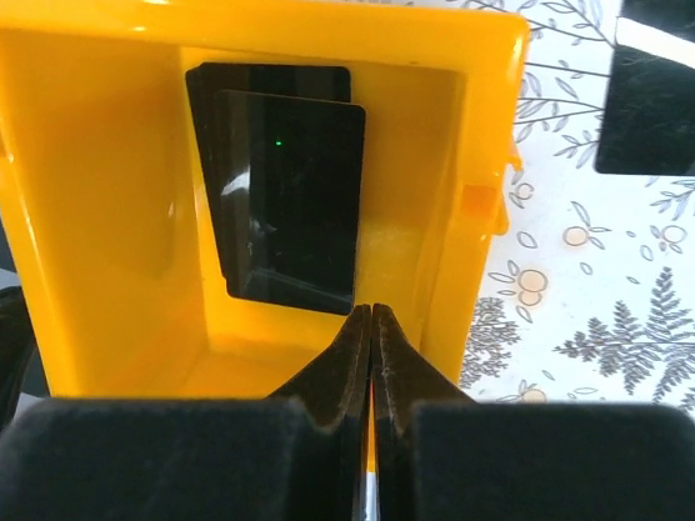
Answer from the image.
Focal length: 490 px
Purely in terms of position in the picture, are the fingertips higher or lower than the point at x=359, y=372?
Higher
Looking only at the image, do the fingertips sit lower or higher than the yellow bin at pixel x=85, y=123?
Lower
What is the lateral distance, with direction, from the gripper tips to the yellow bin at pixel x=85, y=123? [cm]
Left 7.7 cm
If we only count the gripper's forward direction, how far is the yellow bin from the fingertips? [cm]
3.0 cm
